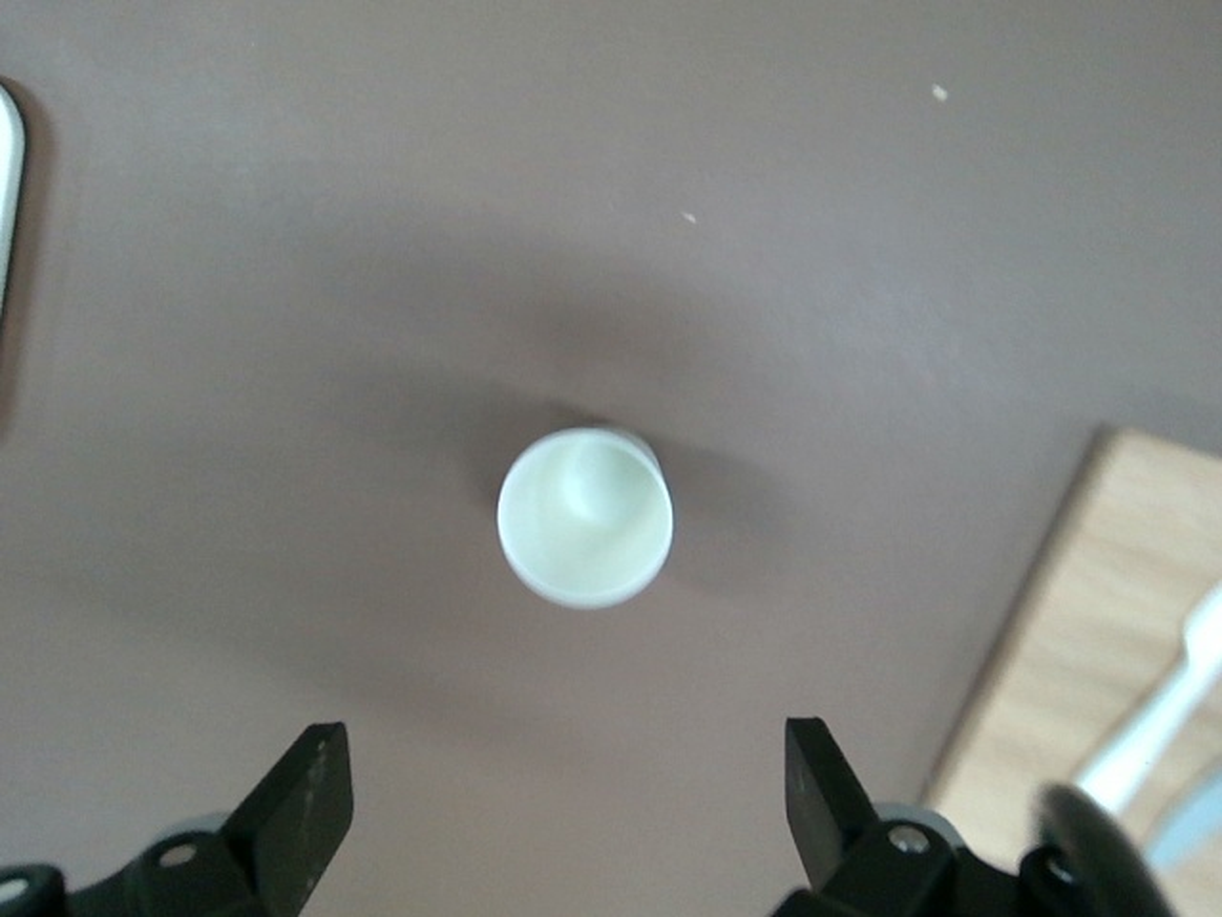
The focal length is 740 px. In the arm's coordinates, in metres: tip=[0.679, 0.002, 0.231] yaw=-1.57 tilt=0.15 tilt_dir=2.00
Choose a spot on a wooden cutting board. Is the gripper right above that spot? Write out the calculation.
Wooden cutting board: pixel (1131, 558)
Going straight down, the gripper lands at: (651, 499)
Offset right in the picture ≈ 0.233 m
Offset up in the picture ≈ -0.024 m
Picture right, in the arm's axes = (cos(yaw), sin(yaw)) = (cos(-1.57), sin(-1.57)) = (0.001, -1.000)
Picture up, in the arm's axes = (-sin(yaw), cos(yaw)) = (1.000, 0.001)
Move = offset right × picture right + offset up × picture up = 0.233 × (0.001, -1.000) + (-0.024) × (1.000, 0.001) = (-0.024, -0.233) m
Goal = tip + move = (0.679, 0.002) + (-0.024, -0.233) = (0.655, -0.231) m
Distance to move = √((-0.024)² + (-0.233)²) = 0.234 m
Lined up (within 0.02 m)? 0.234 ≥ 0.02, so no
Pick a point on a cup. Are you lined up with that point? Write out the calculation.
Cup: pixel (583, 511)
Going straight down, the gripper lands at: (651, 499)
Offset right in the picture ≈ -0.036 m
Offset up in the picture ≈ -0.007 m
Picture right, in the arm's axes = (cos(yaw), sin(yaw)) = (cos(-1.57), sin(-1.57)) = (0.001, -1.000)
Picture up, in the arm's axes = (-sin(yaw), cos(yaw)) = (1.000, 0.001)
Move = offset right × picture right + offset up × picture up = -0.036 × (0.001, -1.000) + (-0.007) × (1.000, 0.001) = (-0.007, 0.036) m
Goal = tip + move = (0.679, 0.002) + (-0.007, 0.036) = (0.672, 0.038) m
Distance to move = √((-0.007)² + 0.036²) = 0.037 m
Lined up (within 0.02 m)? 0.037 ≥ 0.02, so no
